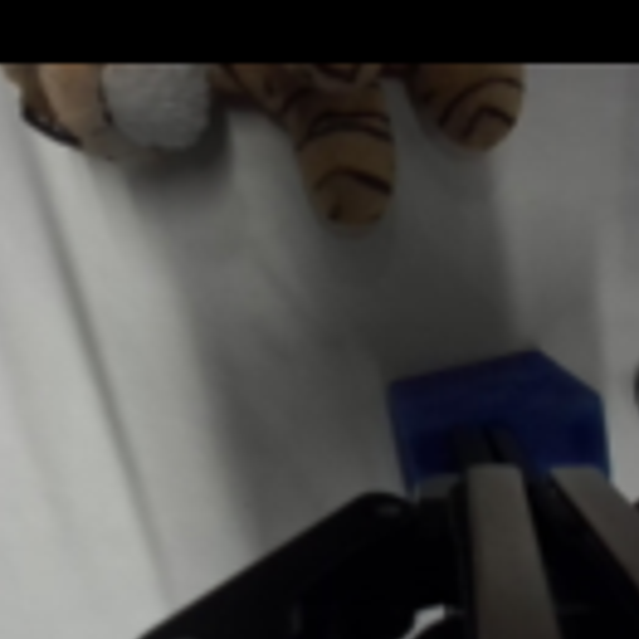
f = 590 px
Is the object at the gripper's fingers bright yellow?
No, the object at the gripper's fingers is dark blue.
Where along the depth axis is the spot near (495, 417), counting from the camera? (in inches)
The range from the camera to the spot near (495, 417) is 6.2 inches.
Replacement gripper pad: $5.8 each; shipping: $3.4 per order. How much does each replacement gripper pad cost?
$5.8 each
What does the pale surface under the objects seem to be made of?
It looks like white or light grey fabric.
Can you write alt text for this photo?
A dim view from a gripper camera shows a blue object by the gripper and part of a striped plush toy on a pale surface.
